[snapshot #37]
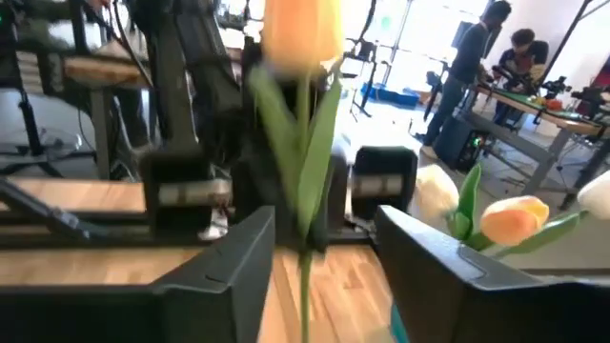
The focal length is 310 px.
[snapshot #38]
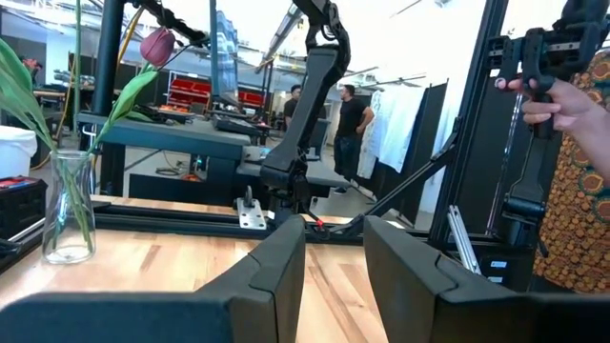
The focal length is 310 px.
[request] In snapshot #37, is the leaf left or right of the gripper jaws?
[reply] right
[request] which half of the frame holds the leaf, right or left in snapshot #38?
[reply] left
